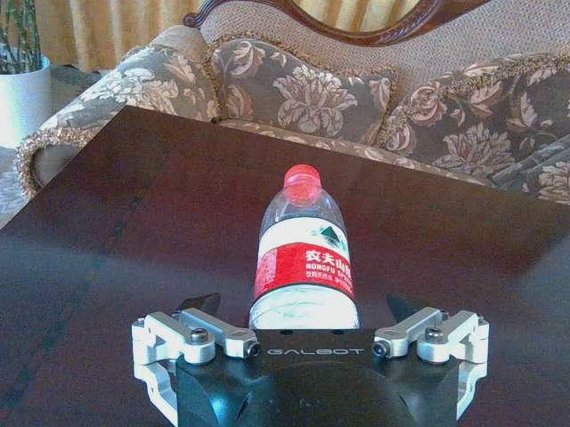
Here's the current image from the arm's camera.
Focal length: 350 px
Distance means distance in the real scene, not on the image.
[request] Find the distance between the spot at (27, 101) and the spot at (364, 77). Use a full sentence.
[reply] Going straight from the spot at (27, 101) to the spot at (364, 77) covers 54.6 in.
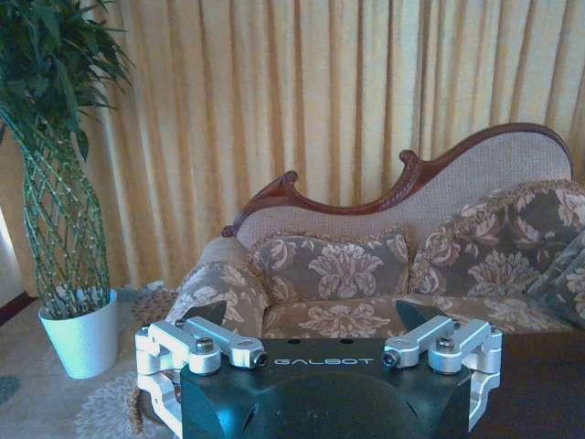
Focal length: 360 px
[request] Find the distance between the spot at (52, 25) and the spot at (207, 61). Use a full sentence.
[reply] Going straight from the spot at (52, 25) to the spot at (207, 61) covers 36.4 in.
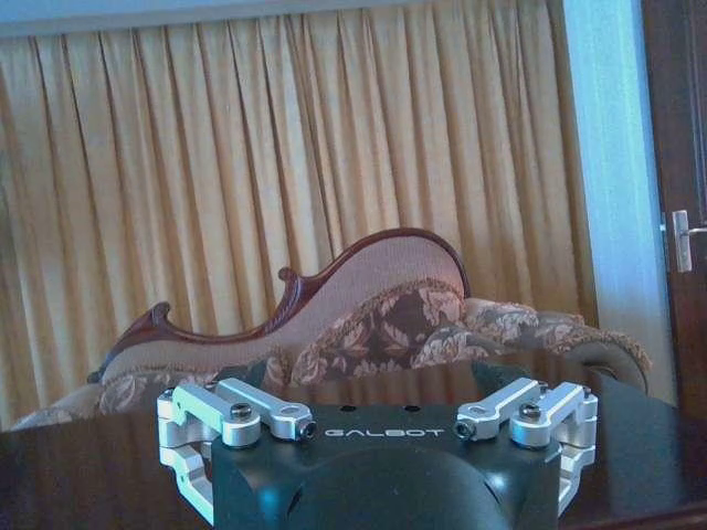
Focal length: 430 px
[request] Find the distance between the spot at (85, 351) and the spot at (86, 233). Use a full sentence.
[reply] Going straight from the spot at (85, 351) to the spot at (86, 233) covers 26.2 in.
